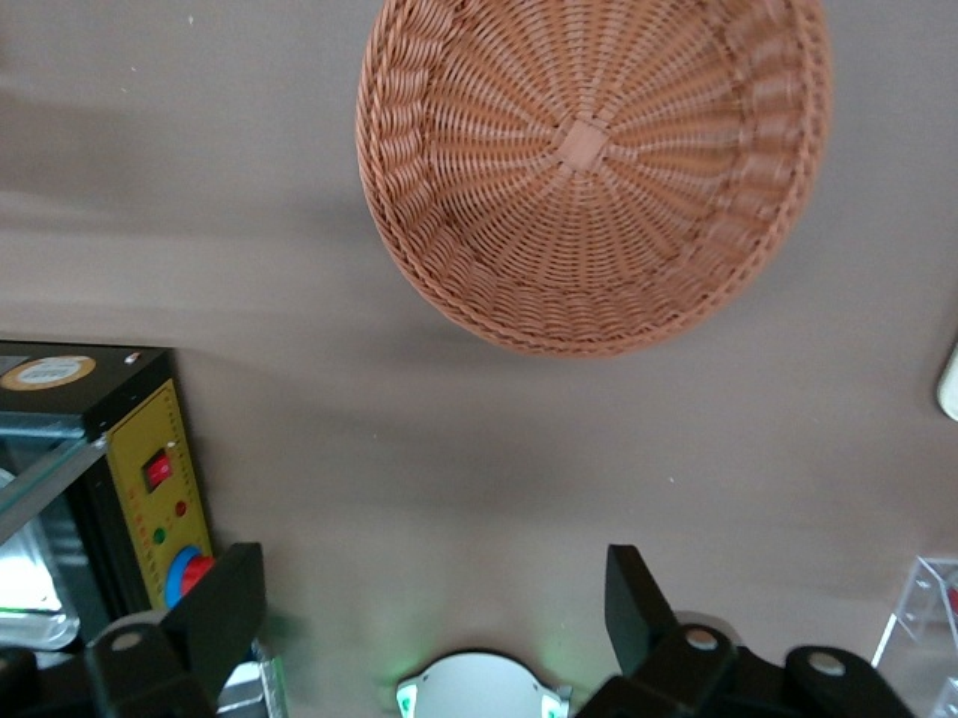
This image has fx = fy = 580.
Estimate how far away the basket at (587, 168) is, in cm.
37.4
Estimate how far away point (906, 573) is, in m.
0.568
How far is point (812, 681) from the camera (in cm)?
9.2
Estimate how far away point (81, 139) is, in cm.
42.7
